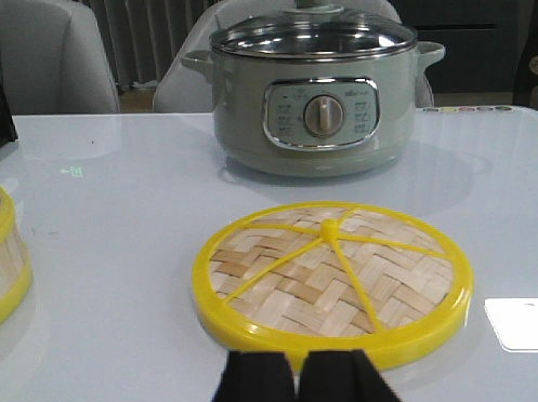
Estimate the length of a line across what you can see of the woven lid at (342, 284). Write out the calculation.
Real size: about 21.0 cm
Edge pixels: (194, 287), (472, 283)
Size in pixels = sqrt((472 - 194)^2 + (287 - 283)^2) = 278 px
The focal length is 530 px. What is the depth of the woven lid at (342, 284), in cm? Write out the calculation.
Distance from the camera = focal length * real size / size in pixels = 530 * 21.0 / 278 = 40.0 cm
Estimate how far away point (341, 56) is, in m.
0.537
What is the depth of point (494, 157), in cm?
68.0
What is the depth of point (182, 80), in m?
0.936
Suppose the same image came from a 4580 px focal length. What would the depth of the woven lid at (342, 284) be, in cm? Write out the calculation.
Distance from the camera = focal length * real size / size in pixels = 4580 * 21.0 / 278 = 346.0 cm
